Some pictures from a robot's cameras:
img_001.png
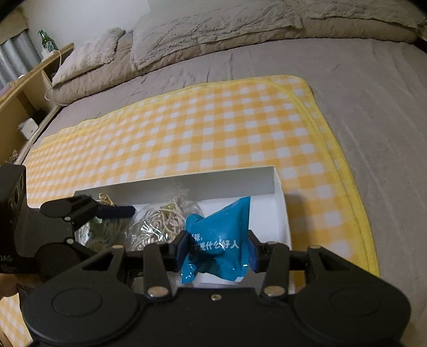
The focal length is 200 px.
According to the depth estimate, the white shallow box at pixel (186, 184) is 239 mm from the camera.
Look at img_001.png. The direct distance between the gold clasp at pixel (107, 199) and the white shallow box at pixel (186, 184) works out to 127 mm.
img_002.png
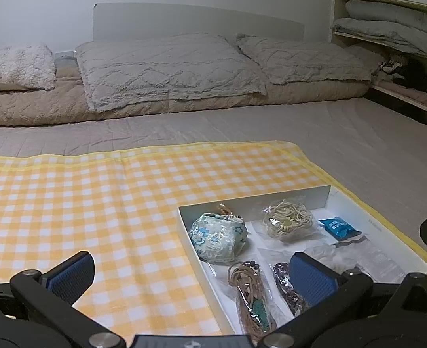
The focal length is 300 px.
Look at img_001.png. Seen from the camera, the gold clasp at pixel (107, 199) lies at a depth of 256 mm.
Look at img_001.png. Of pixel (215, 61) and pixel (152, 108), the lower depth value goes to pixel (152, 108).
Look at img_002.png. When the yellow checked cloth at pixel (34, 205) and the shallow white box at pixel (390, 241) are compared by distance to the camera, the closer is the shallow white box.
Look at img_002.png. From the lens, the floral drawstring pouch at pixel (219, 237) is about 411 mm away.
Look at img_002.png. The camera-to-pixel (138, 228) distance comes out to 467 mm.
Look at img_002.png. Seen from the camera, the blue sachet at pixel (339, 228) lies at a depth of 475 mm.
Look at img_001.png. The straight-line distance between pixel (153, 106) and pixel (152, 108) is 11 mm.
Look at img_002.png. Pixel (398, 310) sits 64 mm from the camera.
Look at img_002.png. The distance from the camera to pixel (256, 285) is 354 mm.
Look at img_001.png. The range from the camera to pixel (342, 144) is 258 mm.
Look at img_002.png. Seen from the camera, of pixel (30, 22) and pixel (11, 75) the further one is pixel (30, 22).
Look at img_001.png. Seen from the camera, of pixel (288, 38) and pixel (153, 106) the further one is pixel (288, 38).
